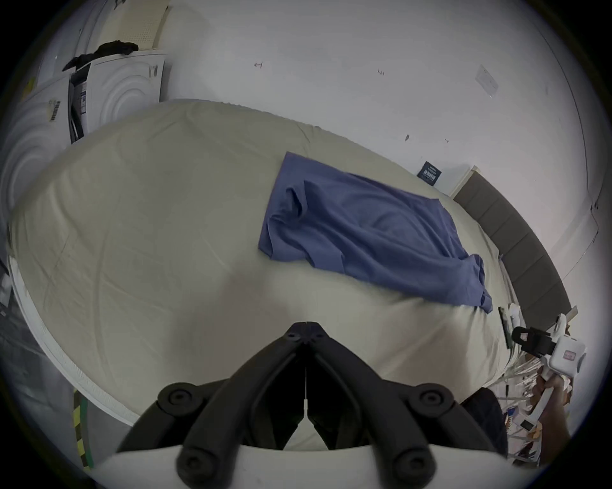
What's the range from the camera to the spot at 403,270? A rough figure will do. The depth is 11 inches.
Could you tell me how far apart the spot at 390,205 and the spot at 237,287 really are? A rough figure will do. I'd say 16 inches.
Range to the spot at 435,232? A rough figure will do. 17 inches from the camera.
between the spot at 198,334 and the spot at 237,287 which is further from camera The spot at 237,287 is deeper.
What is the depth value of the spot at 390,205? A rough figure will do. I'd estimate 17 inches.
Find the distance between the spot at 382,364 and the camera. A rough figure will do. I'd say 7 inches.
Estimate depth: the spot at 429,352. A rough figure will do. Roughly 8 inches from the viewpoint.
